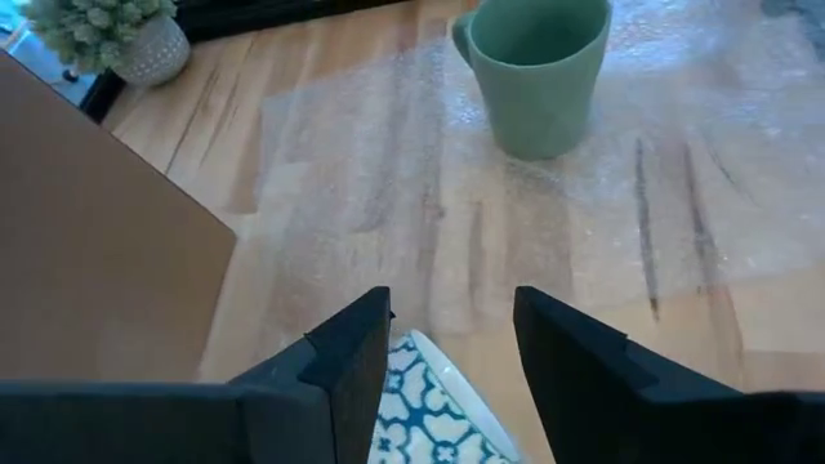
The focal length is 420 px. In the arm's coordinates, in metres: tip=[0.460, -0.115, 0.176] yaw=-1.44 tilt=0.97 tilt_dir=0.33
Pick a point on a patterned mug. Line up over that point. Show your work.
Patterned mug: at (440, 427)
Spot straight below the gripper: (511, 421)
Error right in the picture ≈ -0.023 m
Error up in the picture ≈ -0.015 m
Picture right, in the arm's axes = (cos(yaw), sin(yaw)) = (cos(-1.44), sin(-1.44)) = (0.130, -0.991)
Picture up, in the arm's axes = (-sin(yaw), cos(yaw)) = (0.991, 0.130)
Move = error right * picture right + error up * picture up = -0.023 * (0.130, -0.991) + (-0.015) * (0.991, 0.130) = (-0.018, 0.021) m
New position = tip + move = (0.460, -0.115) + (-0.018, 0.021) = (0.442, -0.094) m
Length of the move = sqrt((-0.018)^2 + 0.021^2) = 0.028 m
Lined up before the move (within 0.02 m)? 0.028 >= 0.02, so no
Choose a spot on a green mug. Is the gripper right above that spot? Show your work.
Green mug: at (531, 43)
Spot straight below the gripper: (511, 421)
Error right in the picture ≈ 0.053 m
Error up in the picture ≈ 0.249 m
Picture right, in the arm's axes = (cos(yaw), sin(yaw)) = (cos(-1.44), sin(-1.44)) = (0.130, -0.991)
Picture up, in the arm's axes = (-sin(yaw), cos(yaw)) = (0.991, 0.130)
Move = error right * picture right + error up * picture up = 0.053 * (0.130, -0.991) + 0.249 * (0.991, 0.130) = (0.254, -0.020) m
New position = tip + move = (0.460, -0.115) + (0.254, -0.020) = (0.714, -0.135) m
Length of the move = sqrt(0.254^2 + (-0.020)^2) = 0.255 m
Lined up (within 0.02 m)? 0.255 >= 0.02, so no
